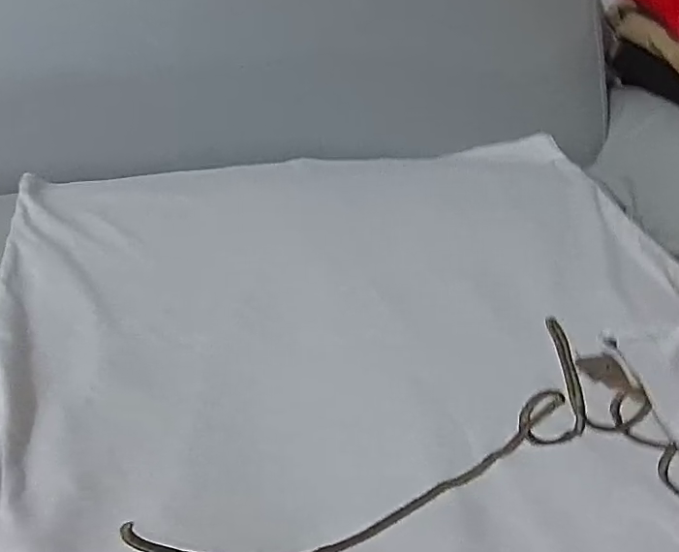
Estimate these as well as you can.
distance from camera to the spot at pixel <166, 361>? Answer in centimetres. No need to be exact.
Around 33 cm.

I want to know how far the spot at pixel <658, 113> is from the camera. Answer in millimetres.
Around 631 mm.

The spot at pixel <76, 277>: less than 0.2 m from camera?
No.

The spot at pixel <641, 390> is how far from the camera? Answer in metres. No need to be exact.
Around 0.31 m.

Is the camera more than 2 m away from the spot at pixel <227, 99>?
No.

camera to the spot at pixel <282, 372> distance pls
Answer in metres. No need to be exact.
Around 0.32 m.

